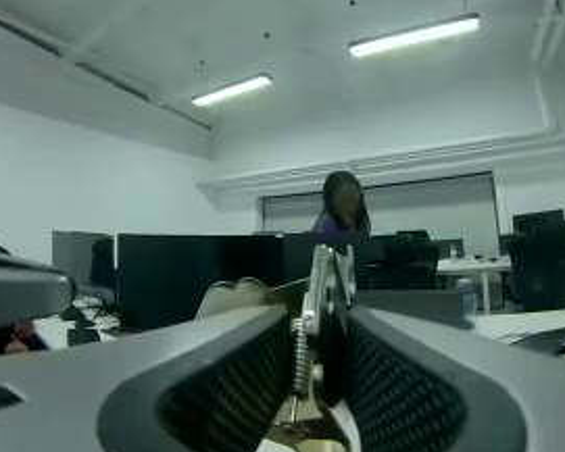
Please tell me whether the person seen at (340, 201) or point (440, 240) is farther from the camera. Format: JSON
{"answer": "point (440, 240)"}

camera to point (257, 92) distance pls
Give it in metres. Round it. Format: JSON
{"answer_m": 4.5}

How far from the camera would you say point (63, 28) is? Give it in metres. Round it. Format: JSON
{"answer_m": 3.0}

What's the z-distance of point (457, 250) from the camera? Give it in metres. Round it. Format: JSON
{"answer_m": 3.4}

